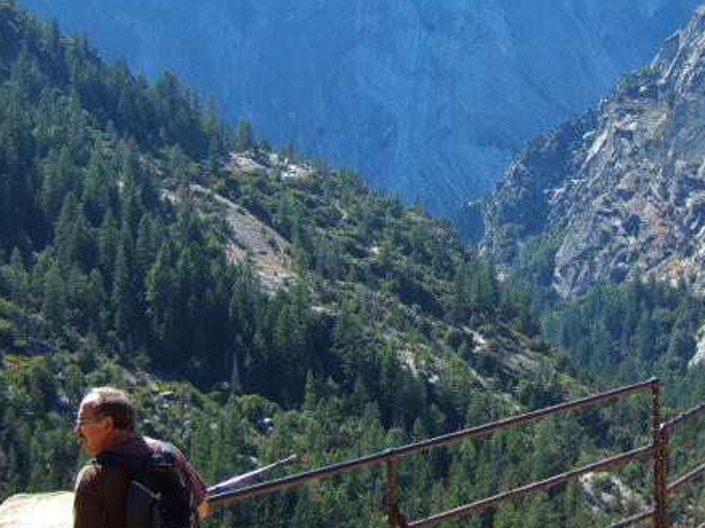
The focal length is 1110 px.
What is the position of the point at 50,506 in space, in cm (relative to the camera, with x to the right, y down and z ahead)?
(-349, 279, 1334)

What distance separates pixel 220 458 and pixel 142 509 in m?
66.2

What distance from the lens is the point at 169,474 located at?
7.24 metres

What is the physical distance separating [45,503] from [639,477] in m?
64.5

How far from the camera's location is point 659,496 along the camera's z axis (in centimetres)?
1060

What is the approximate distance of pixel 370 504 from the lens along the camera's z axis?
64.2 m

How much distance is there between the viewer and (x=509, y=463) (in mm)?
75607

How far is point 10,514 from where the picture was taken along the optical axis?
13.2 m

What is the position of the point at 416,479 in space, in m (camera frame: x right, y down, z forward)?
(4.12, 13.51, 71.19)

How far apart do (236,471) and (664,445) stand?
215ft

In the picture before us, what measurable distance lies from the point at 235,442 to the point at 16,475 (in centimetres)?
1469

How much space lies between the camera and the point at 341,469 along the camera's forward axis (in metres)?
8.65

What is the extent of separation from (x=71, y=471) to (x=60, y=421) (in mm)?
9628

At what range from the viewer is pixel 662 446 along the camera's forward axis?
10.7 meters

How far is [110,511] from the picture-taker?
7.17m

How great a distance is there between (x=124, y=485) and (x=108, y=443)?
0.29m

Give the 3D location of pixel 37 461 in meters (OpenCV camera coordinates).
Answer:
(-19.37, 12.10, 70.86)

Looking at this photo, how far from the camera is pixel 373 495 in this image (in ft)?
218

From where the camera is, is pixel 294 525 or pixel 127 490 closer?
pixel 127 490
